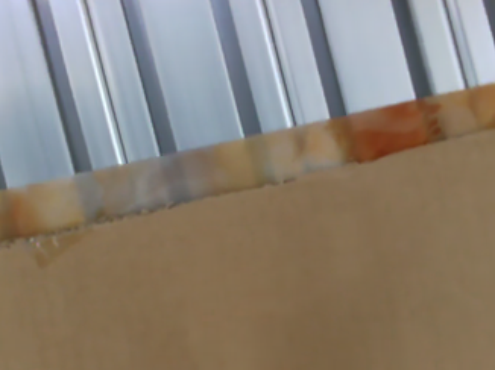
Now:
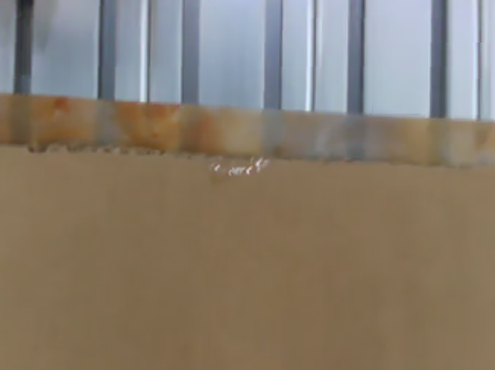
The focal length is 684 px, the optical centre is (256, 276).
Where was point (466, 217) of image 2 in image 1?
[304, 230]
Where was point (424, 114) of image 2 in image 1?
[238, 136]
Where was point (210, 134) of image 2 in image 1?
[25, 215]
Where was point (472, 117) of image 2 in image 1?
[288, 126]
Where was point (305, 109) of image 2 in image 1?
[118, 164]
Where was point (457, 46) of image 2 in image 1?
[253, 56]
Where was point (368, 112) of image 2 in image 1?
[181, 150]
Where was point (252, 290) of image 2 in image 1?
[108, 363]
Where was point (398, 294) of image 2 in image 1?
[256, 327]
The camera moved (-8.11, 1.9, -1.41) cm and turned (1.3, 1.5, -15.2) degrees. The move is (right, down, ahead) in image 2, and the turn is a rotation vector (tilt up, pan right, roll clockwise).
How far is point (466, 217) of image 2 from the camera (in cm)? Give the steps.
Same point in image 1: (304, 230)
Lens distortion: small
With the camera's turn undone = (304, 230) rotated by (-1.3, -1.5, 15.2) degrees = (295, 257)
Shift in x = 295 − 466 = -171 px
Pixels from centre = 295 − 256 = 39 px
Depth = (focal length × move right − pixels from centre × move ahead) / shift = (684 × (-8.11) − 39 × (-1.41)) / (-171) = (-5547.24 − (-54.99)) / (-171) = -5492.25 / (-171) = 32.1 cm
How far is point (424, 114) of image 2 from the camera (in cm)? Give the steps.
Same point in image 1: (238, 136)
Lens distortion: small
With the camera's turn undone = (238, 136) rotated by (-1.3, -1.5, 15.2) degrees = (256, 150)
Shift in x = 256 − 424 = -168 px
Pixels from centre = 256 − 256 = 0 px
Depth = (focal length × move right − pixels from centre × move ahead) / shift = (684 × (-8.11) − 0 × (-1.41)) / (-168) = (-5547.24 − 0) / (-168) = -5547.24 / (-168) = 33.0 cm
